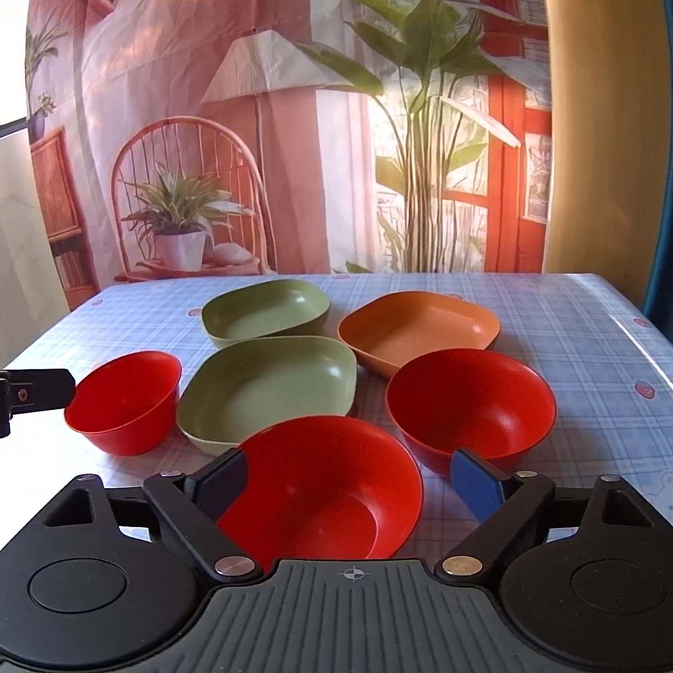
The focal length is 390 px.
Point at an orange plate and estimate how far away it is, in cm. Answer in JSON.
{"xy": [397, 328], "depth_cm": 43.2}
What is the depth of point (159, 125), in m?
0.610
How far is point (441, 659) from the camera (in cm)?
3.8
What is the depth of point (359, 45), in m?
0.476
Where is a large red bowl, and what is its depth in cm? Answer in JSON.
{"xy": [334, 487], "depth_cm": 24.0}
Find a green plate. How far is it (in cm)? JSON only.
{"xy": [253, 384], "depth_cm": 35.9}
